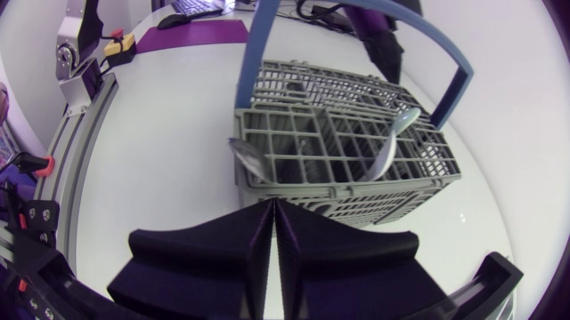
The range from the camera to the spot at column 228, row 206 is 21.5 cm.
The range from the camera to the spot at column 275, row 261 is 18.5 cm.
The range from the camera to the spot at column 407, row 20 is 9.7 cm.
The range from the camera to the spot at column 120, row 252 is 15.1 cm.
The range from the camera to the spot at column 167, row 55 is 40.4 cm.
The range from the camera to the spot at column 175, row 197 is 20.8 cm.
